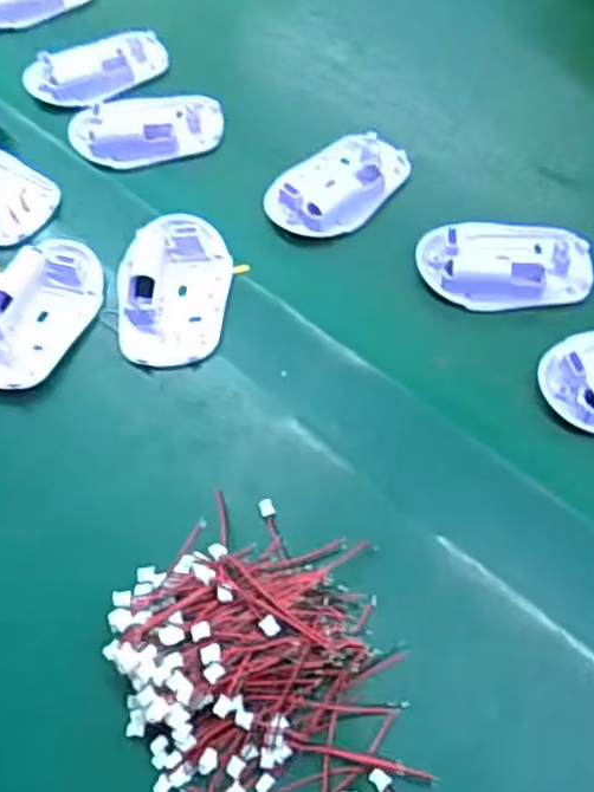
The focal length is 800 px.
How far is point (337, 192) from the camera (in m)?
0.481
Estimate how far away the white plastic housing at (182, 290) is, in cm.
44.6
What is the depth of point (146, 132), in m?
0.515
